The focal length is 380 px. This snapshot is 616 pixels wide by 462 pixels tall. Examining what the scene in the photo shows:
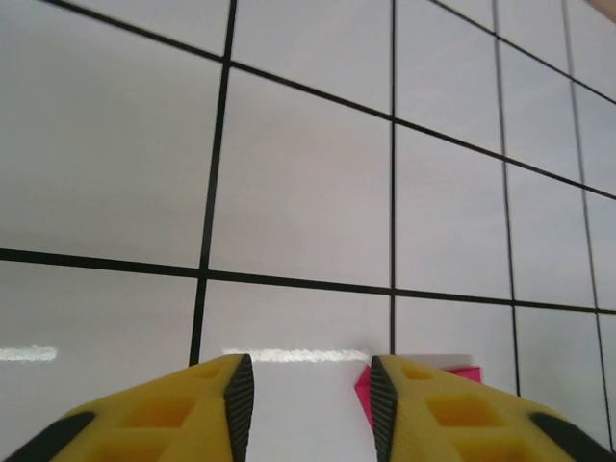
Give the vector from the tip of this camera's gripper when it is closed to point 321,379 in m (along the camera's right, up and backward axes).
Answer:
(0.006, -0.033, -0.080)

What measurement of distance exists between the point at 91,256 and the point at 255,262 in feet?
0.209

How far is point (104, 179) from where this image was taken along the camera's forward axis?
0.146 meters

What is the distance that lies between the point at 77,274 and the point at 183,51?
105mm

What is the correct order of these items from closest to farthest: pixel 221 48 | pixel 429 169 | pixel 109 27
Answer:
pixel 109 27, pixel 221 48, pixel 429 169

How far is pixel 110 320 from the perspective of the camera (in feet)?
0.455

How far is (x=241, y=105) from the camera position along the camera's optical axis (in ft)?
0.583

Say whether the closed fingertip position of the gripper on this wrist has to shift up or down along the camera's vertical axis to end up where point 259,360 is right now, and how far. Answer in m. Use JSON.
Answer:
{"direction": "down", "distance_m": 0.020}

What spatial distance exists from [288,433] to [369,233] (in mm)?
102

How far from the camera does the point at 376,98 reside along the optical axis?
0.218 m

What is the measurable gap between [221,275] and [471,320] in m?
0.151

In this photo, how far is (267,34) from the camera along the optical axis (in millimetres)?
191

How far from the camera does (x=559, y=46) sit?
0.330 meters

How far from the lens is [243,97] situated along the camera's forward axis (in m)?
0.179

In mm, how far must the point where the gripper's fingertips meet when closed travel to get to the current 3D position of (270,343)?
75

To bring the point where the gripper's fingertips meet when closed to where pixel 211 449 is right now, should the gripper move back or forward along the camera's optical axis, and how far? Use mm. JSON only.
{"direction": "back", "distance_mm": 29}

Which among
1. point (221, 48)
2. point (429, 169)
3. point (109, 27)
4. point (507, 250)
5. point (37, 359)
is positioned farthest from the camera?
point (507, 250)

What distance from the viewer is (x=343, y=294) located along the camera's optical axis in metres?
0.186

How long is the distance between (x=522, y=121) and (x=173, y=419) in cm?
30.7

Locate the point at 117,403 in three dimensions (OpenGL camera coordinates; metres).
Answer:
(-0.034, -0.030, -0.067)

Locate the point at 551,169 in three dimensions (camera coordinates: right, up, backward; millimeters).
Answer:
(190, 49, -292)

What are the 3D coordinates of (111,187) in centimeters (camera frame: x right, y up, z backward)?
(-7.5, 1.8, -14.6)

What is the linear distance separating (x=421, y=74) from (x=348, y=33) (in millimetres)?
55

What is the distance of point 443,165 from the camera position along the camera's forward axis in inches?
9.27

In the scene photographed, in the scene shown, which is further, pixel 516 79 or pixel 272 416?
pixel 516 79

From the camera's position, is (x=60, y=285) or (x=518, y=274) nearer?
(x=60, y=285)

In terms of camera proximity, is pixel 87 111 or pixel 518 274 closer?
pixel 87 111
